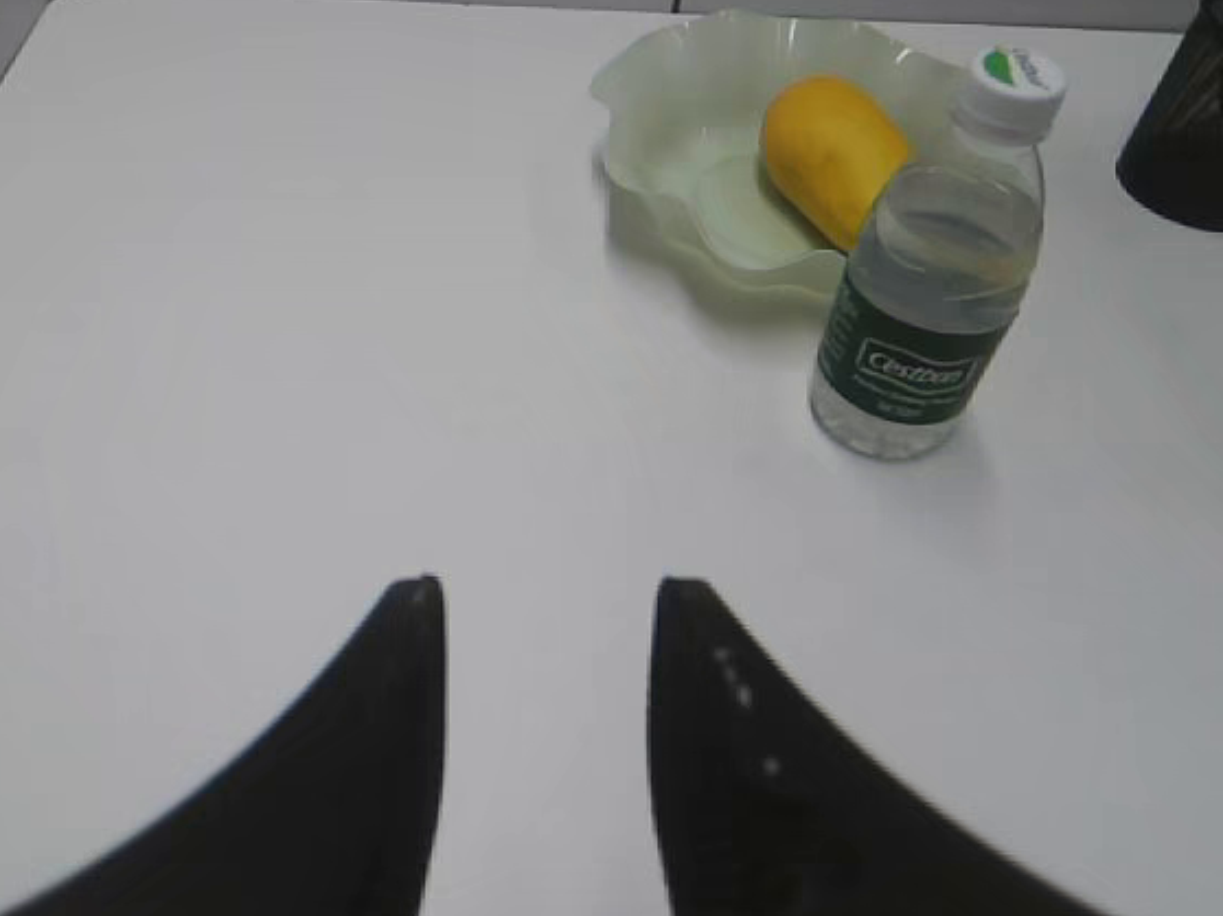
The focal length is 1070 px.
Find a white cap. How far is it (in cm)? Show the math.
Location: (1011, 88)
Edges: (962, 78), (1057, 110)
Apparent span = √((1057 - 962)² + (110 - 78)²) = 100 px
Actual span ≈ 3.1 cm
Distance = focal length · actual span / apparent span = 1070 · 3.1 / 100 = 33.2 cm
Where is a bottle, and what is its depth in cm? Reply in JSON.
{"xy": [943, 259], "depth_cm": 37.9}
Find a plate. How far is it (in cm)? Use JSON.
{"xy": [689, 90], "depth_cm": 58.5}
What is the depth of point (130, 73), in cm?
61.8
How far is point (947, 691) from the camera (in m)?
0.382
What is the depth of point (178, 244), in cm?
52.2
